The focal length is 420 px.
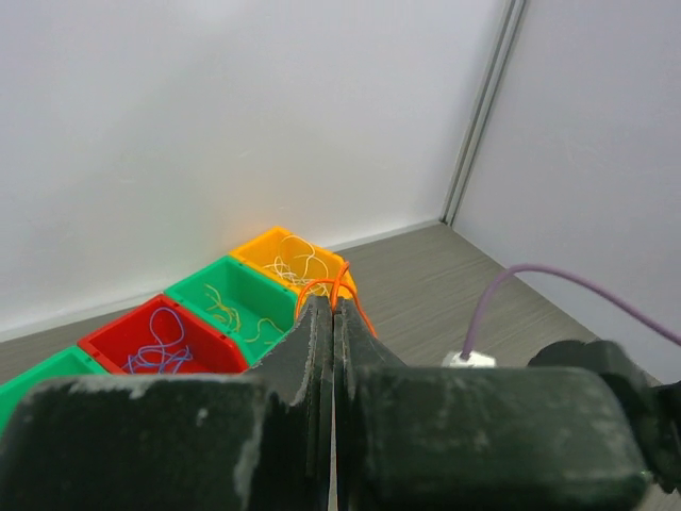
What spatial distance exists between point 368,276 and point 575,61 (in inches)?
20.22

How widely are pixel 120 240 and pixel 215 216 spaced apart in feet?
0.47

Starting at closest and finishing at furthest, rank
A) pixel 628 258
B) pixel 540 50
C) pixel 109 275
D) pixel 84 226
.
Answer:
pixel 84 226, pixel 109 275, pixel 628 258, pixel 540 50

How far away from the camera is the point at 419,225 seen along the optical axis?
0.97 m

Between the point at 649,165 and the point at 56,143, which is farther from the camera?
the point at 649,165

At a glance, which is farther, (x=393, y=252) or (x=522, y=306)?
(x=393, y=252)

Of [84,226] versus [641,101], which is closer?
[84,226]

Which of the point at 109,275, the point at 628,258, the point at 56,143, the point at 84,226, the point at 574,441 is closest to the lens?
the point at 574,441

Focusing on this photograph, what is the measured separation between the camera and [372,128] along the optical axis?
2.488 ft

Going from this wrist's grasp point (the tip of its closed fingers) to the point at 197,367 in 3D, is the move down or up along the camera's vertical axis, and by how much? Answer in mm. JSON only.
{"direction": "down", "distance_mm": 129}

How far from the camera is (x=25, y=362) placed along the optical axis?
1.782ft

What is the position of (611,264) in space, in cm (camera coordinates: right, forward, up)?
(47.7, 73.1, -1.2)

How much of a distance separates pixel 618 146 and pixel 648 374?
38.7 centimetres

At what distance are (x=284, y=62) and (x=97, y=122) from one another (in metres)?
0.27

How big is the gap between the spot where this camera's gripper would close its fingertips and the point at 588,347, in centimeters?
24.4

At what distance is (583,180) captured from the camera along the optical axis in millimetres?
737

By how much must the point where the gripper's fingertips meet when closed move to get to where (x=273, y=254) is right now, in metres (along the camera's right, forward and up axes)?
(-0.113, 0.571, 0.023)

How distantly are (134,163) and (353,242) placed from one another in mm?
445

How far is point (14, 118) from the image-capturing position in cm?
46.9

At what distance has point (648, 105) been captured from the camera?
2.078ft

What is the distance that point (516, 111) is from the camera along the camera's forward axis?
2.676 feet

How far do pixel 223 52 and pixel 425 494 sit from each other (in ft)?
2.03

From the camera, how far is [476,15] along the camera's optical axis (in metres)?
0.74

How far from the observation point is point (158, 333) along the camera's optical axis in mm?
566

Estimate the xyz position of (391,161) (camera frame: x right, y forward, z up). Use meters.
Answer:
(0.098, 0.830, 0.191)

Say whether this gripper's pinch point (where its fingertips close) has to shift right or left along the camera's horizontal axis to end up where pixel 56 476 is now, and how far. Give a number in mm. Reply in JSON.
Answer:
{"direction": "left", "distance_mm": 17}

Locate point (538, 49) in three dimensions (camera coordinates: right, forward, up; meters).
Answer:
(0.358, 0.751, 0.378)
